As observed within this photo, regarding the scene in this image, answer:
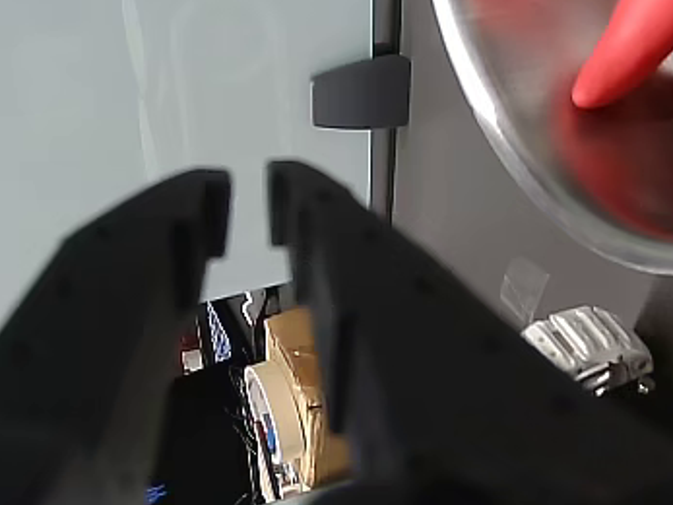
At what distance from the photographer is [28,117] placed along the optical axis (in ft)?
1.66

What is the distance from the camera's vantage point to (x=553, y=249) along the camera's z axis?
455mm

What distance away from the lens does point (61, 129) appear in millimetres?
518

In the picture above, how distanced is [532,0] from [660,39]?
0.189 ft

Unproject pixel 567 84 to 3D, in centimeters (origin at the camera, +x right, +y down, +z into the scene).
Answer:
(9.3, -6.8, 32.4)

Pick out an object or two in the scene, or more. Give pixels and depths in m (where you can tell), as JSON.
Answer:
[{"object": "pan", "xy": [485, 68], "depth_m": 0.317}, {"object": "small dark clip", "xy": [359, 90], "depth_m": 0.569}, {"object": "pale glass panel", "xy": [99, 10]}]

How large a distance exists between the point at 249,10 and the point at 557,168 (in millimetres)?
295

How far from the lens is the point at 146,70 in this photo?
0.52 meters

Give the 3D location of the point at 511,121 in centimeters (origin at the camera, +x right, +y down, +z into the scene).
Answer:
(6.6, -4.9, 30.8)

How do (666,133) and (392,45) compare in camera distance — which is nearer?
(666,133)

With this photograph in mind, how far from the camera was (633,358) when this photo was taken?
37.8cm

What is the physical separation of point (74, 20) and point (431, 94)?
0.24 m

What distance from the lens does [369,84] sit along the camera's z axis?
570 millimetres

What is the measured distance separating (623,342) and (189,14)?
328 mm

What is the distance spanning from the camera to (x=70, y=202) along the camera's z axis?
548mm

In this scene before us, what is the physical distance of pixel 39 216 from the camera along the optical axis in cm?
54.4

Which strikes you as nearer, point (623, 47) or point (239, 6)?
point (623, 47)

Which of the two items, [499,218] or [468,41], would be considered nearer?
[468,41]
